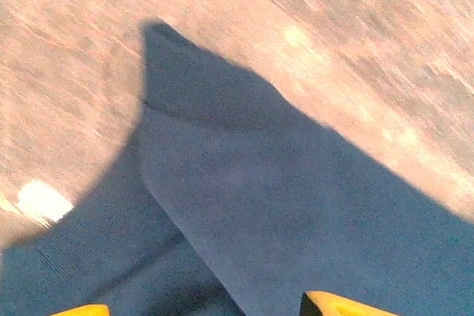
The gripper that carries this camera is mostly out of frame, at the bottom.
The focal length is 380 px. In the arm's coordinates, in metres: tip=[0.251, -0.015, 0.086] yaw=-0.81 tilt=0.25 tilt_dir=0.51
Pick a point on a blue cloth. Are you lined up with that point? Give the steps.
Blue cloth: at (235, 206)
Spot straight below the gripper: (195, 222)
Error right in the image ~ 0.018 m
Error up in the image ~ 0.007 m
Image right, in the arm's axes = (cos(yaw), sin(yaw)) = (cos(-0.81), sin(-0.81)) = (0.689, -0.724)
Image up, in the arm's axes = (-sin(yaw), cos(yaw)) = (0.724, 0.689)
Move = error right * image right + error up * image up = 0.018 * (0.689, -0.724) + 0.007 * (0.724, 0.689) = (0.017, -0.008) m
New position = tip + move = (0.251, -0.015) + (0.017, -0.008) = (0.268, -0.023) m
Distance to move = sqrt(0.017**2 + (-0.008)**2) = 0.019 m
Lined up (within 0.02 m)? 0.019 < 0.02, so yes
